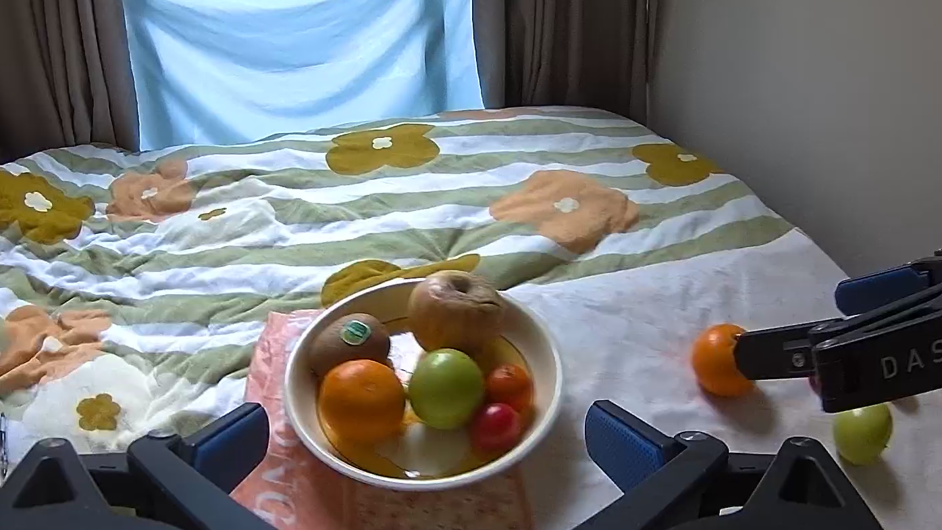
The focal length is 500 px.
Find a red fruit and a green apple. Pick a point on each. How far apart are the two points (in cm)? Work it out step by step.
Red fruit: pixel (498, 425), depth ≈ 31.1 cm
Green apple: pixel (445, 389), depth ≈ 31.7 cm
Difference across the image ≈ 4.1 cm
Depth difference = 31.7 - 31.1 = 0.6 cm
Distance = √(difference across the image² + depth difference²) = √(4.1² + 0.6²) = 4.1 cm
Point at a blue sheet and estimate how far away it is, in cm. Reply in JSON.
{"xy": [329, 28], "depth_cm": 139.3}
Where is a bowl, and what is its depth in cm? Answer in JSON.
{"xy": [385, 300], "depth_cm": 42.6}
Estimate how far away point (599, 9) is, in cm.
133.8
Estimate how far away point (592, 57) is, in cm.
143.8
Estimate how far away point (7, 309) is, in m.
0.701
